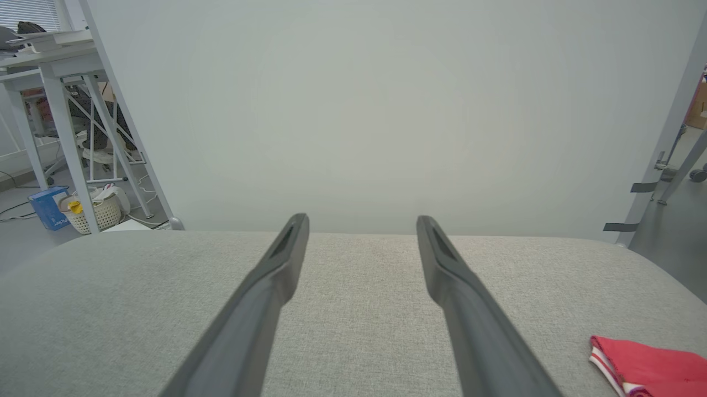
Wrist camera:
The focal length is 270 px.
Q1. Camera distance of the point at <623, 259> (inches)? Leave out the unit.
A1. 13.8

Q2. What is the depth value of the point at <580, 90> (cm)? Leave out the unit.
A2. 42.8

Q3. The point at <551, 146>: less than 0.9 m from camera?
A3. Yes

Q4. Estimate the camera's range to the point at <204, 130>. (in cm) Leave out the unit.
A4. 57.4

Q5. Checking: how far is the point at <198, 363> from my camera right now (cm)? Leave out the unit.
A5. 5.5

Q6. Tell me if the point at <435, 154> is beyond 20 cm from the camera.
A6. Yes

